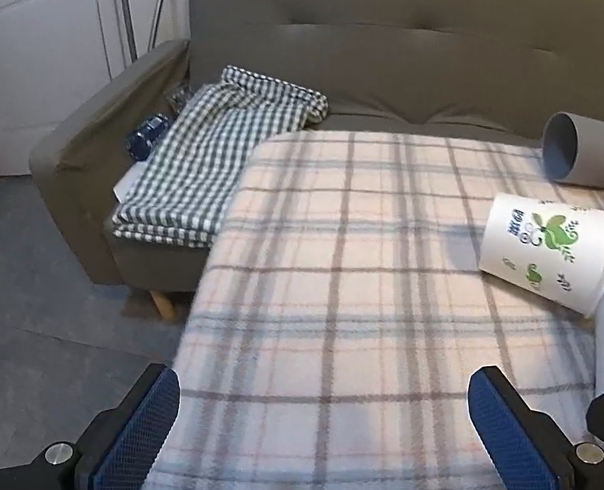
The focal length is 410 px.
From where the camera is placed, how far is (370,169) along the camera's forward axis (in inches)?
13.86

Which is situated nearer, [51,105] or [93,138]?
[93,138]

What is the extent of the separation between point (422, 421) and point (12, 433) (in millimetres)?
876

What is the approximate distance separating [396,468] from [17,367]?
958 mm

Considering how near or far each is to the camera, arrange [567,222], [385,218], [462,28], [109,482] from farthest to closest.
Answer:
[462,28]
[385,218]
[567,222]
[109,482]

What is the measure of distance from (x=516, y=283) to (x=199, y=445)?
203 millimetres

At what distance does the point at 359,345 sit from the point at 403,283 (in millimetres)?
56

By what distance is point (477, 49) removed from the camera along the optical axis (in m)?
0.81

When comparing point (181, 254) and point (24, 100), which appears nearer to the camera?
point (181, 254)

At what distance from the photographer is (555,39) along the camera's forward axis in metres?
0.75

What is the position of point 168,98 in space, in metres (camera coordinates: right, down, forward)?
(-0.320, -0.351, 0.896)

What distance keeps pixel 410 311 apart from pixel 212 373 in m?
0.12

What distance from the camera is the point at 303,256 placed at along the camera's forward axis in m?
0.27

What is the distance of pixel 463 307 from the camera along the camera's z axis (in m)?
0.23

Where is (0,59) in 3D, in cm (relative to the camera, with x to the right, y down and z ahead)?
(-113.1, -70.0, 109.5)

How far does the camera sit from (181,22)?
97.1 centimetres

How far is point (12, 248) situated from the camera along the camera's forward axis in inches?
43.10

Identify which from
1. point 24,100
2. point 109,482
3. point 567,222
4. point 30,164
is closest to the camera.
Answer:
point 109,482

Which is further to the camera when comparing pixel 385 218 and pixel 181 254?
pixel 181 254

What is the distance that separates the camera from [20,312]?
893 mm

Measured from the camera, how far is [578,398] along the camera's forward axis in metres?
0.17

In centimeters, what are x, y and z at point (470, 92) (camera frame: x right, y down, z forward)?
(39.5, -36.7, 86.2)

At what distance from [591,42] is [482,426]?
3.495ft
